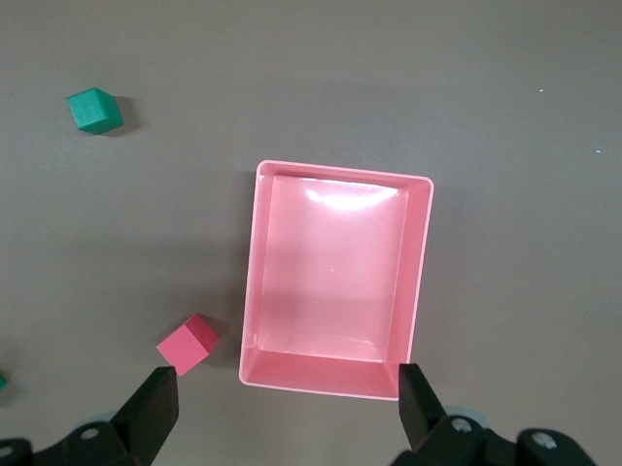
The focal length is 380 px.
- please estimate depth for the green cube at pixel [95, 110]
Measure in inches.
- ~21.7 in.
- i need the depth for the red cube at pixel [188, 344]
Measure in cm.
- ~57.0 cm.
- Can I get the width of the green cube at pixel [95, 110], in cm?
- ~6.9 cm.
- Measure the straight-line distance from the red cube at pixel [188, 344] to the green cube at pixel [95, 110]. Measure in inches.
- ~14.8 in.
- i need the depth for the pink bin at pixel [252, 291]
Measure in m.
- ~0.553 m.
